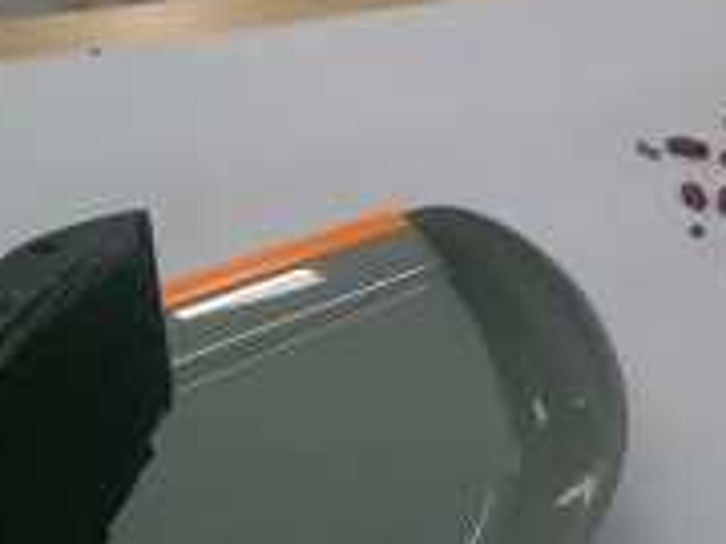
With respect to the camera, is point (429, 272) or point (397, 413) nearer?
point (397, 413)

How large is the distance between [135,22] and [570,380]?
1.166 ft

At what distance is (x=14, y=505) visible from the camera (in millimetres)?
71

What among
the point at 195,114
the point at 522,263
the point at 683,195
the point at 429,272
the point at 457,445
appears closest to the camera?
the point at 457,445

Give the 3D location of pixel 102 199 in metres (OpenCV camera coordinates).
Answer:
(-0.084, -0.024, 0.305)

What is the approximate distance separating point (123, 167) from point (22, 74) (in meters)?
0.093

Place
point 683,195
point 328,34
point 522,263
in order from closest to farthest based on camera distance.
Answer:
point 522,263, point 683,195, point 328,34

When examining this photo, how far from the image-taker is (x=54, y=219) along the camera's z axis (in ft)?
0.974

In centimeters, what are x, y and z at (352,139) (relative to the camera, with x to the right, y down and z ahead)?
(-0.3, -5.1, 33.7)

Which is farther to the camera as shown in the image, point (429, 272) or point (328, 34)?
point (328, 34)

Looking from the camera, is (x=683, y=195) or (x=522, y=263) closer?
(x=522, y=263)

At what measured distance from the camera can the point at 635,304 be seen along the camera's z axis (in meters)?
0.257

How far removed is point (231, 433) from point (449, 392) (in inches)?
2.12

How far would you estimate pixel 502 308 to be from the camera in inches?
9.37

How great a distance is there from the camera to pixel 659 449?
21.2 centimetres

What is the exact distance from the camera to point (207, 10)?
494 mm

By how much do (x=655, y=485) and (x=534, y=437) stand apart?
1.22 inches

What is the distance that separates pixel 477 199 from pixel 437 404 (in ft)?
0.335

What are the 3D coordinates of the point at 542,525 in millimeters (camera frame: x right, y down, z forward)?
(39, 55, 187)

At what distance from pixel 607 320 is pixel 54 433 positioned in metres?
0.201

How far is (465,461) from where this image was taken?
0.688 feet

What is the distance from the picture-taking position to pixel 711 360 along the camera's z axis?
0.237m

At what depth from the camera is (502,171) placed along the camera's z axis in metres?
0.318
